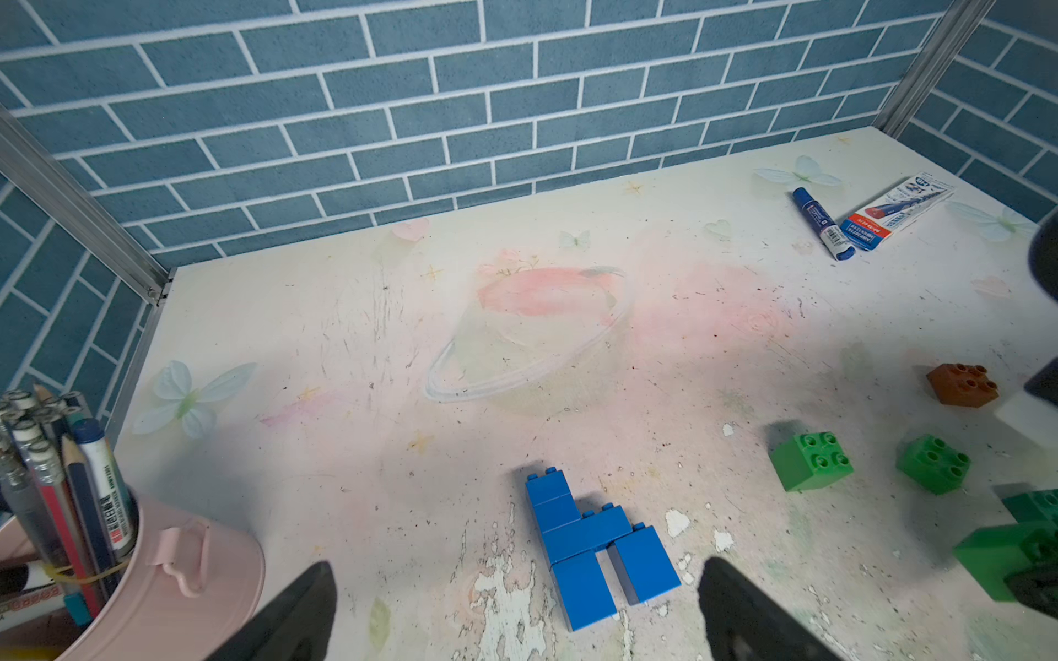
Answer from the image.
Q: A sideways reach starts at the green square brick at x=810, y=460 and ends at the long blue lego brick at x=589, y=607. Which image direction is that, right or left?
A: left
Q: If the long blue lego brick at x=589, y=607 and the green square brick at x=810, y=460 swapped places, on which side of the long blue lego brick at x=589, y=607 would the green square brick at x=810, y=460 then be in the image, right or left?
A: left
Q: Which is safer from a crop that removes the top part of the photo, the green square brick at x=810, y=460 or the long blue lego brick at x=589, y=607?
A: the long blue lego brick
